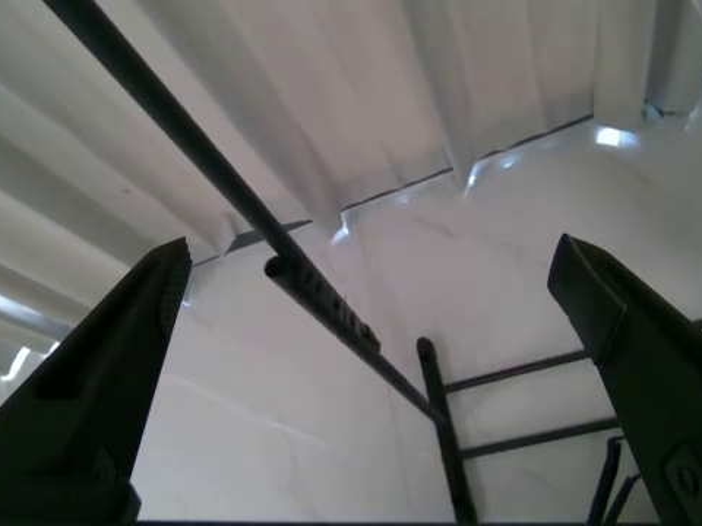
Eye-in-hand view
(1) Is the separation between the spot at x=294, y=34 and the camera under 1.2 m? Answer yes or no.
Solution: Yes.
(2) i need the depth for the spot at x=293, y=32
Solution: Approx. 0.869 m.
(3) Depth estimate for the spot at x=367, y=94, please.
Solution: Approx. 1.027 m.
